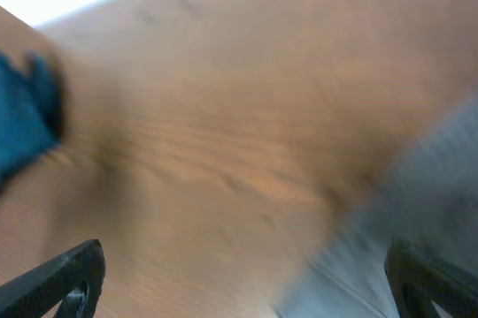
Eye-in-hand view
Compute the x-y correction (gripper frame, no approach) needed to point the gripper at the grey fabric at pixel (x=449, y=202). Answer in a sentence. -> It's 11.9 cm right and 2.1 cm down in the gripper's frame.
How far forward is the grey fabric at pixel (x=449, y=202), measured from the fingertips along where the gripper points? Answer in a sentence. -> Only counting the approach direction, the grey fabric at pixel (x=449, y=202) is forward of the fingertip plane by 6.8 cm.
